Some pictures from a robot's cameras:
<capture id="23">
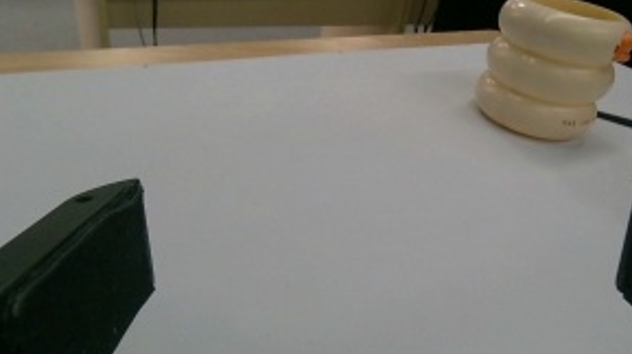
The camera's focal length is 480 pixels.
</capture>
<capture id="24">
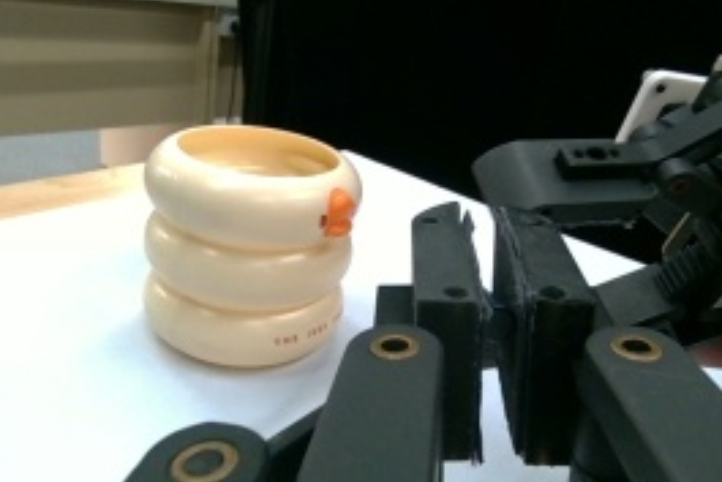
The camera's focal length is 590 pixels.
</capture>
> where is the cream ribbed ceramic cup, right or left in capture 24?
left
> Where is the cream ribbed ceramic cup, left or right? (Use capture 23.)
right
